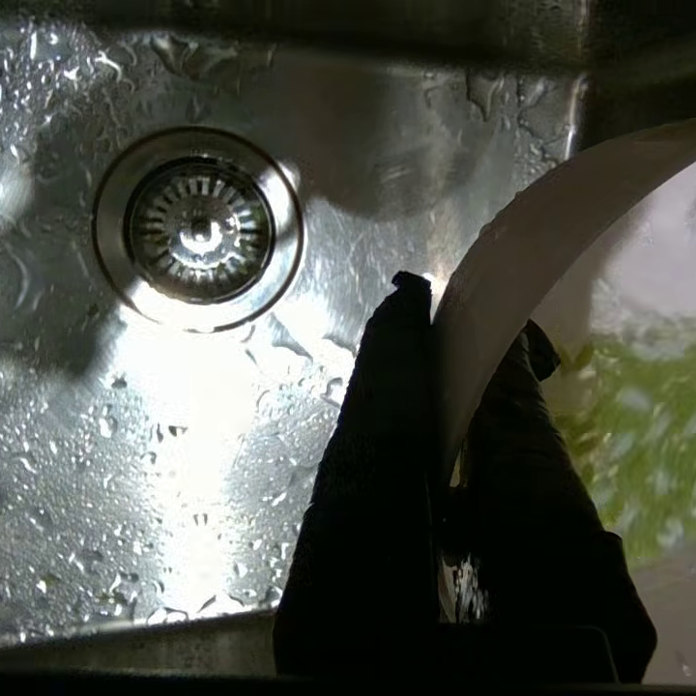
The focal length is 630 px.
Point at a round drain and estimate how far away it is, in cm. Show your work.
Location: (196, 220)
Edges: (94, 230), (301, 230)
Span in pixels = 301 − 94 = 207 px
True span ≈ 12.1 cm
Distance from the camera = focal length × true span ÷ span in pixels = 630 × 12.1 ÷ 207 = 36.8 cm
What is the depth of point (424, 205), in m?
0.411
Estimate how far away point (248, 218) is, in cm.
38.7
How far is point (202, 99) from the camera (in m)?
0.362
